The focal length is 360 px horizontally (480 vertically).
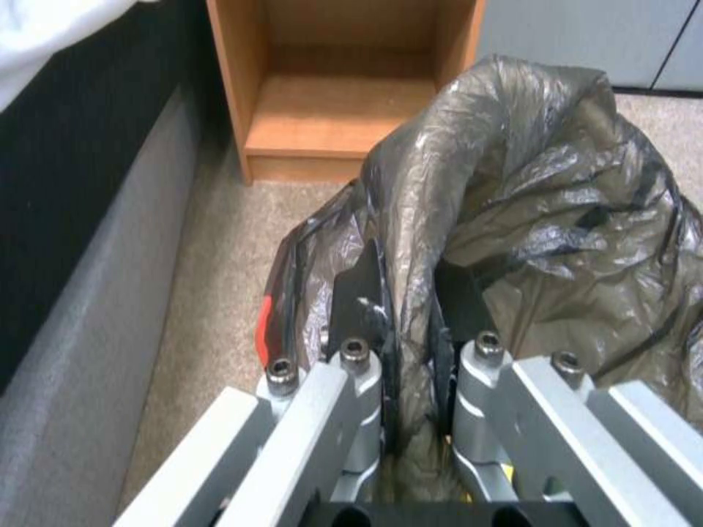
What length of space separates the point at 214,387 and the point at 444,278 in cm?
44.9

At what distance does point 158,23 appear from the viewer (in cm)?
46.9

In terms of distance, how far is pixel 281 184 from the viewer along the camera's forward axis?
0.695 metres

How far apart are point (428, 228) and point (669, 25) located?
40.81 inches

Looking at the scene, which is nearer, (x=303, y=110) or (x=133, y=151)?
(x=133, y=151)

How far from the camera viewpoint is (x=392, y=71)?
0.775 m

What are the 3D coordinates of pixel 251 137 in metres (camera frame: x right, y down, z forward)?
(-0.182, -0.178, 0.660)

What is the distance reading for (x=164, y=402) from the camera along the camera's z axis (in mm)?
481

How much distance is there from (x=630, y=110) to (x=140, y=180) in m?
1.041

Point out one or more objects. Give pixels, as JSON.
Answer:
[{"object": "dark bag liner", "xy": [541, 192]}]

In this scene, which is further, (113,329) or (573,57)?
(573,57)

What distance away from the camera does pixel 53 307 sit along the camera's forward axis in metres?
0.330

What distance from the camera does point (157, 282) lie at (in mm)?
514

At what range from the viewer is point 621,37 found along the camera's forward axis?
80.8 cm

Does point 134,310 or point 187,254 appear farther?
point 187,254

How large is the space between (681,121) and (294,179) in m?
0.902

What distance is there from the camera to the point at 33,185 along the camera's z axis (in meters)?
0.291

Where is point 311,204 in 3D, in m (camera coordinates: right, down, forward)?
(-0.073, -0.087, 0.671)
